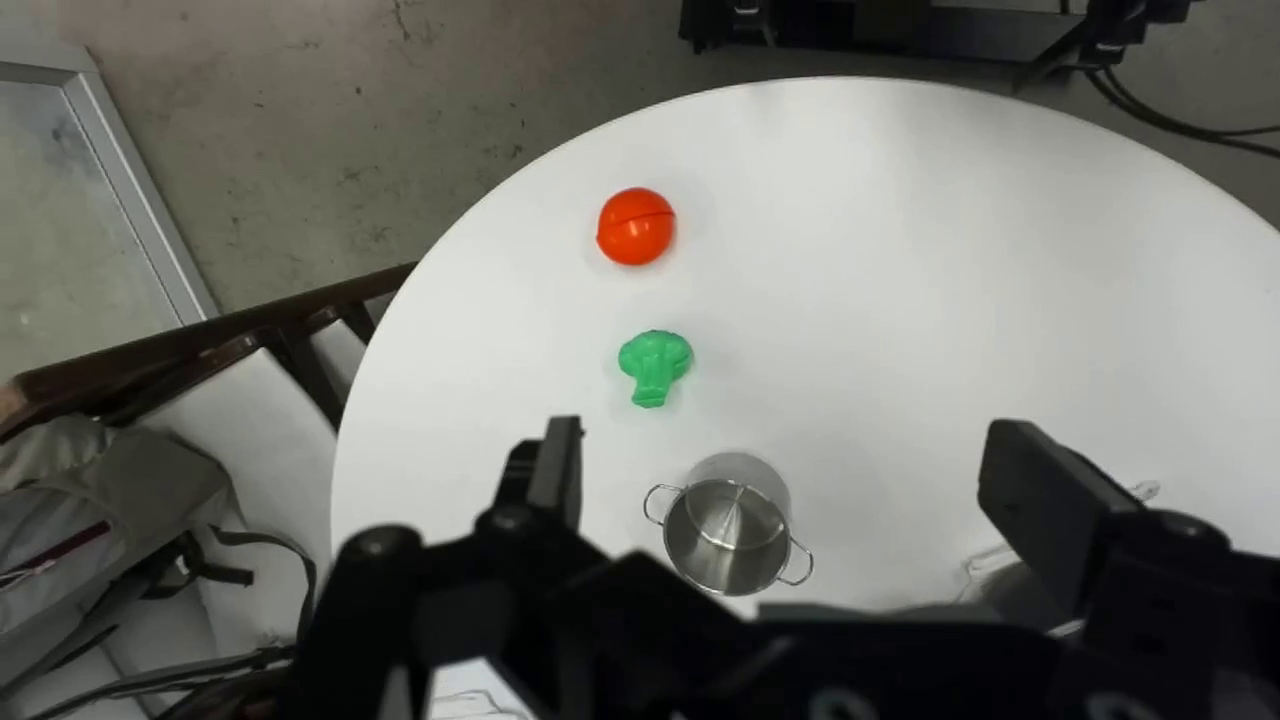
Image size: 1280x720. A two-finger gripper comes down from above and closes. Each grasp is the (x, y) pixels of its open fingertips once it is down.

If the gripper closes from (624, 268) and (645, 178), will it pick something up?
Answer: Yes

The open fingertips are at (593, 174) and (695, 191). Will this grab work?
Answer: No

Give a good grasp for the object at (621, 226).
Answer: [[629, 176], [652, 275]]

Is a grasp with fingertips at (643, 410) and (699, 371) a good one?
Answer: Yes

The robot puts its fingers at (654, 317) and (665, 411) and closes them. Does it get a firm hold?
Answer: Yes

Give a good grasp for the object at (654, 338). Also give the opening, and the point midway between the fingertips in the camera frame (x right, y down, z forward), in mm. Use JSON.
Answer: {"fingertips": [[626, 325], [690, 394]], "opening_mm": 74, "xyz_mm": [13, -2, 574]}

